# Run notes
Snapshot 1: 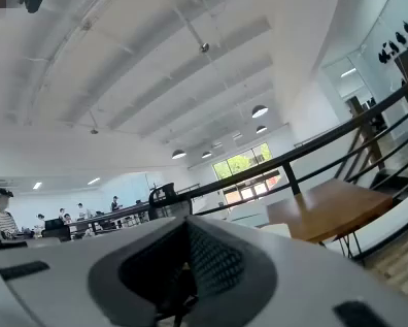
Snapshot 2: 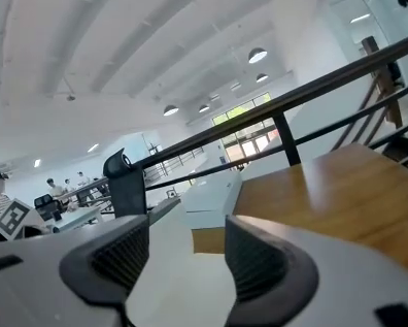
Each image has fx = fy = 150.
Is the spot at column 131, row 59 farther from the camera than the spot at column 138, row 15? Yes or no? Yes
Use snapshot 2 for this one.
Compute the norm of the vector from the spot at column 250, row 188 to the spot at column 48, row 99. 15.9 feet
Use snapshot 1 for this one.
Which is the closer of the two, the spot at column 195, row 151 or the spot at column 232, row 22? The spot at column 232, row 22
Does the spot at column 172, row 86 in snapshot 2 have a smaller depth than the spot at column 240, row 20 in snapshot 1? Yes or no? No
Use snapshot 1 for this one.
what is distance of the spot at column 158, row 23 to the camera 6.3 feet
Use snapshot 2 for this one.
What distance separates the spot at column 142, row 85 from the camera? 14.7 feet
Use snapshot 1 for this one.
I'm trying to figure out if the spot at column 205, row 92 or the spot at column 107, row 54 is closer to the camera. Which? The spot at column 107, row 54
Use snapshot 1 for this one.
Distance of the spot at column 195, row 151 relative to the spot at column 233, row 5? 16.9 feet
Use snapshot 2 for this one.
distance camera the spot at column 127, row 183 3.2 feet
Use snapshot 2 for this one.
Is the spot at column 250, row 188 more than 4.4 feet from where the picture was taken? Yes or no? No
